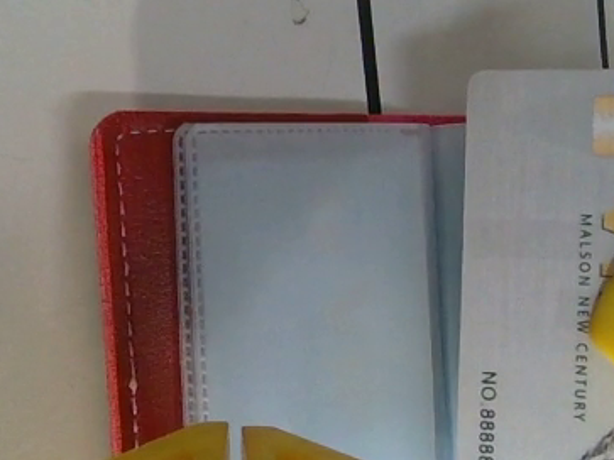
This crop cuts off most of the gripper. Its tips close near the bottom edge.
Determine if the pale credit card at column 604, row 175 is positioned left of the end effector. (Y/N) N
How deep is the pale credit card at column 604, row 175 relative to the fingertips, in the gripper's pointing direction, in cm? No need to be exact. 4 cm
